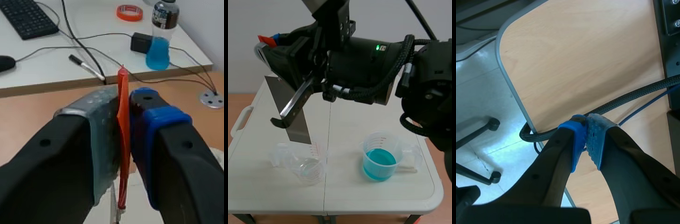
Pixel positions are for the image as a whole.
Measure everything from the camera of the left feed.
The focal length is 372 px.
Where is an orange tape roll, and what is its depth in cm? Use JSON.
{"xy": [128, 11], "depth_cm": 128.5}
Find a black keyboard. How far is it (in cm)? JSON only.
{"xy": [19, 6], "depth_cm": 118.8}
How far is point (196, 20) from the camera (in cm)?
120.8
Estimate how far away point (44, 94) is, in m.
0.912
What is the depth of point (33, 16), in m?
1.146
